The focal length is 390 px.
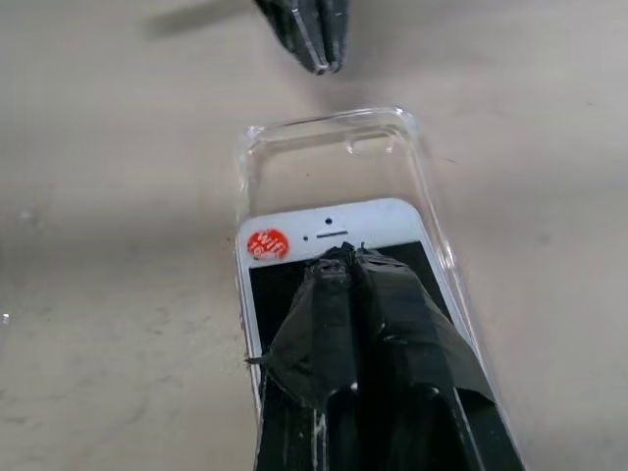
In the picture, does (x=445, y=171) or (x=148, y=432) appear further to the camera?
(x=445, y=171)

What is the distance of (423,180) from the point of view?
12.3cm

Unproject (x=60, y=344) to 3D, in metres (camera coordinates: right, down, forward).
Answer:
(-0.067, 0.029, 0.103)

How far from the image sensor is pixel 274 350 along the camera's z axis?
64 millimetres

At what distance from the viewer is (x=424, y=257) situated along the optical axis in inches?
4.28

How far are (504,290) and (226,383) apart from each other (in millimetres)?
79

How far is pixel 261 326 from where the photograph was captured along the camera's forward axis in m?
0.101

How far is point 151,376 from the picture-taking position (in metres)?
0.099

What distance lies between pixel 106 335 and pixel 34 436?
27 millimetres

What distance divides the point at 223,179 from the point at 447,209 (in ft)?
0.231

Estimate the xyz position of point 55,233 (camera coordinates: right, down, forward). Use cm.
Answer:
(-7.7, -0.1, 11.6)

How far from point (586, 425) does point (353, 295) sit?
0.070 m

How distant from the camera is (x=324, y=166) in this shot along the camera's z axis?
12.6cm

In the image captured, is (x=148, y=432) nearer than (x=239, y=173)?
Yes

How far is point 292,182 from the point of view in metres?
0.123

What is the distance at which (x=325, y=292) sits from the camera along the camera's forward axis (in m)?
0.072
